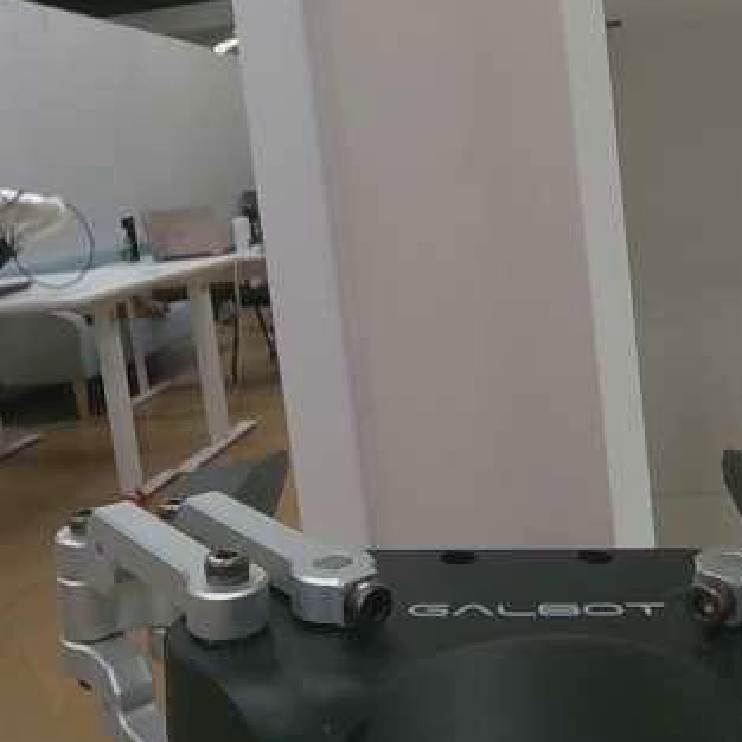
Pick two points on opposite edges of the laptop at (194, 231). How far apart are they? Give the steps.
True size: about 36.9 cm
Edge pixels: (148, 237), (228, 228)
Size in pixels = sqrt((228 - 148)^2 + (237 - 228)^2) = 81 px
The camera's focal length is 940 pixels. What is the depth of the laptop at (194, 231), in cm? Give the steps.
Depth = focal length * true size / size in pixels = 940 * 36.9 / 81 = 428.2 cm
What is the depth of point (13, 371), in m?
4.30
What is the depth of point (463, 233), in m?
0.68
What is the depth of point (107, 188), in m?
5.44
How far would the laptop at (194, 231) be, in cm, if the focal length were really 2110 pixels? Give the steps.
Depth = focal length * true size / size in pixels = 2110 * 36.9 / 81 = 961.2 cm
